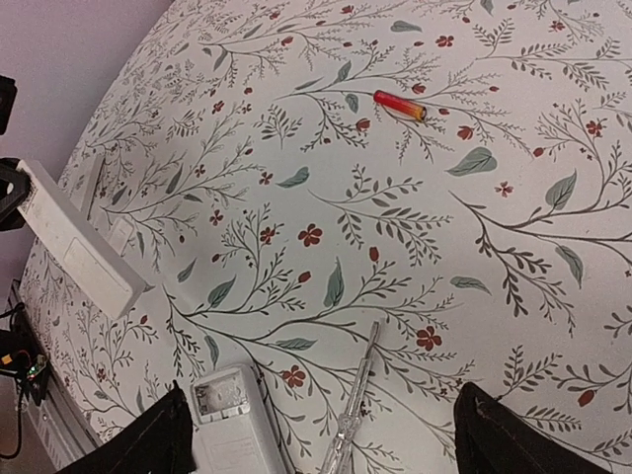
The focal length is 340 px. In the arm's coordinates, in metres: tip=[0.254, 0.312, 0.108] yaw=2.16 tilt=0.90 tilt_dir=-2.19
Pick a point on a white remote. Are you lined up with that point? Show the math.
White remote: at (100, 272)
Spot straight below the gripper: (393, 384)
Error right in the picture ≈ -0.170 m
Error up in the picture ≈ 0.067 m
Picture right, in the arm's axes = (cos(yaw), sin(yaw)) = (cos(2.16), sin(2.16)) = (-0.556, 0.831)
Picture up, in the arm's axes = (-sin(yaw), cos(yaw)) = (-0.831, -0.556)
Move = error right × picture right + error up × picture up = -0.170 × (-0.556, 0.831) + 0.067 × (-0.831, -0.556) = (0.039, -0.179) m
New position = tip + move = (0.254, 0.312) + (0.039, -0.179) = (0.293, 0.133) m
Length of the move = √(0.039² + (-0.179)²) = 0.183 m
Lined up (within 0.02 m)? 0.183 ≥ 0.02, so no
